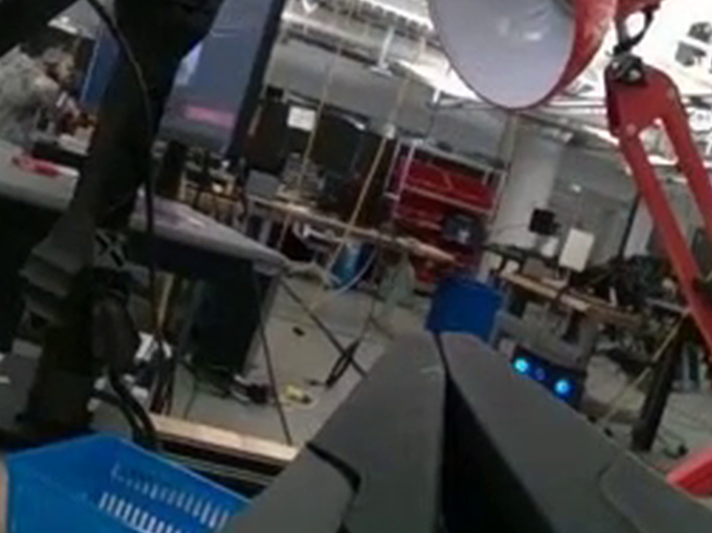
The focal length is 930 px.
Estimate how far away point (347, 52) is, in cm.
468.8
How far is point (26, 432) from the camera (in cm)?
72.4
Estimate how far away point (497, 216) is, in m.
4.88
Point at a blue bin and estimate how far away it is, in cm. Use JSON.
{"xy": [75, 517], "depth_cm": 55.4}
